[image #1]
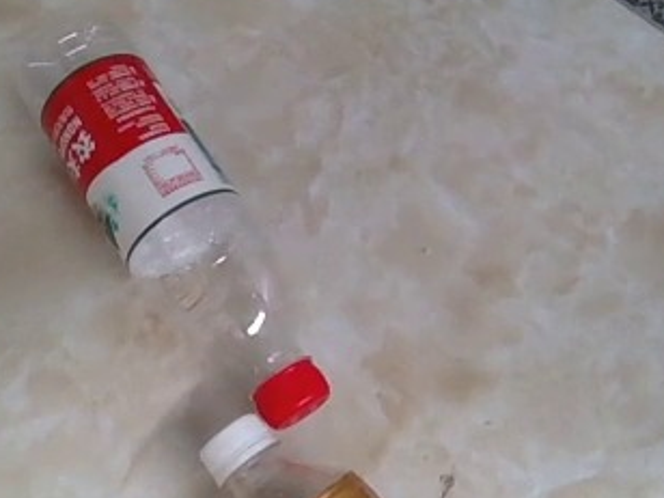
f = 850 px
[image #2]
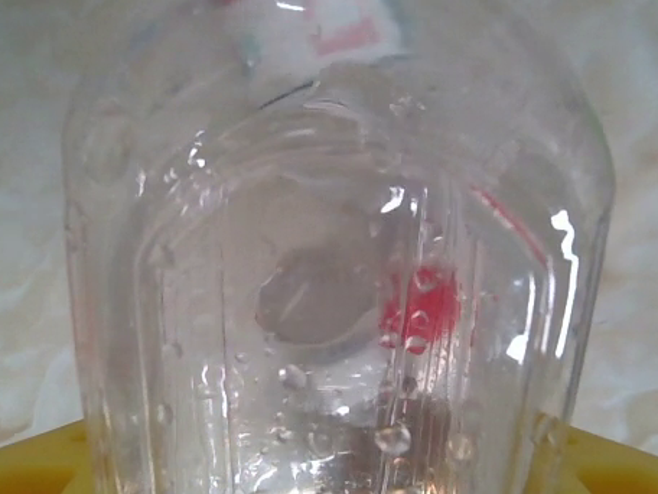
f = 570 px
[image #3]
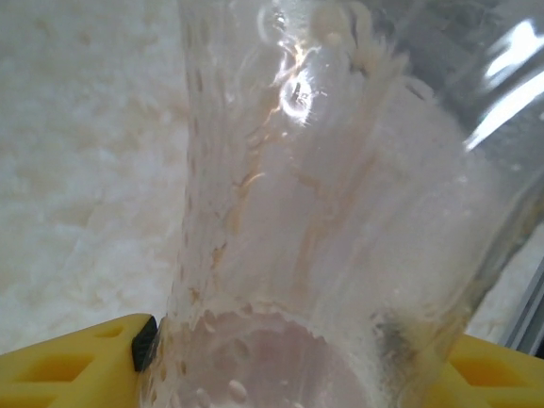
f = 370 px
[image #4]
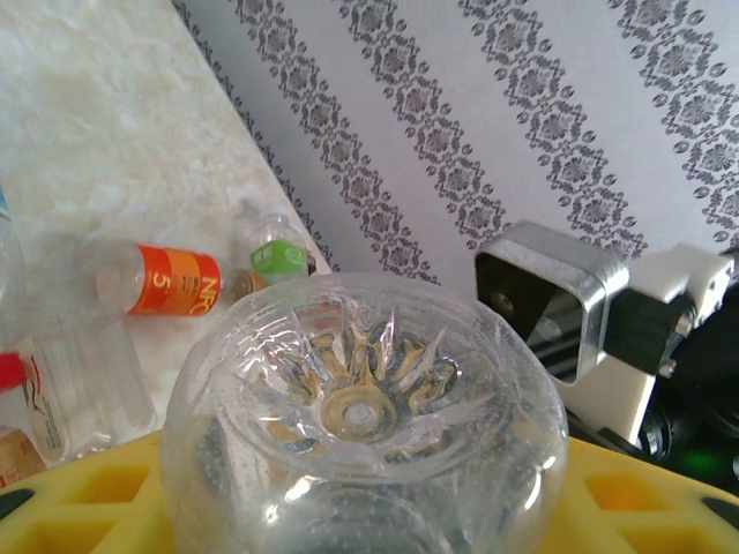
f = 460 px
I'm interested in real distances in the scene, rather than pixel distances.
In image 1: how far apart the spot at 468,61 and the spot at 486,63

12mm

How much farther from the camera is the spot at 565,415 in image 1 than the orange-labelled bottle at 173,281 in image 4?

91mm

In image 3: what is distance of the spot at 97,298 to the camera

349mm

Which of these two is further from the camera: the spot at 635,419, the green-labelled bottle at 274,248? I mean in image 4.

the green-labelled bottle at 274,248

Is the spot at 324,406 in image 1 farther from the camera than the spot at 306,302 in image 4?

yes

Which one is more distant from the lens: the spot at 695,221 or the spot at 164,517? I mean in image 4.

the spot at 695,221

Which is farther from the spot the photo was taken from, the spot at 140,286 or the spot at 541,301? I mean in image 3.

the spot at 541,301

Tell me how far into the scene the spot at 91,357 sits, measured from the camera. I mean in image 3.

70mm

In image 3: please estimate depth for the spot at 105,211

373mm

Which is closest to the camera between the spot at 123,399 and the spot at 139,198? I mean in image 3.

the spot at 123,399

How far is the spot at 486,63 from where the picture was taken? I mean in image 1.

563mm

